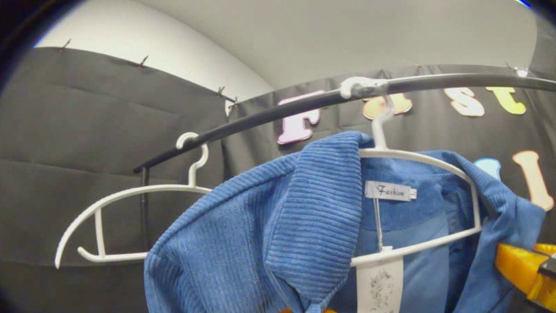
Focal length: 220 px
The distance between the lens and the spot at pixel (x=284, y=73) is 294.6 cm.
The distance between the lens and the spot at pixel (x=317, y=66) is 279.1 cm.
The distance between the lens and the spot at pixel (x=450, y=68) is 93.4 cm.
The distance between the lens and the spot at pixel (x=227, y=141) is 128.9 cm.
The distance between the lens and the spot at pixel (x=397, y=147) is 88.9 cm.
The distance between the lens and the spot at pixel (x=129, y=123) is 86.4 cm.
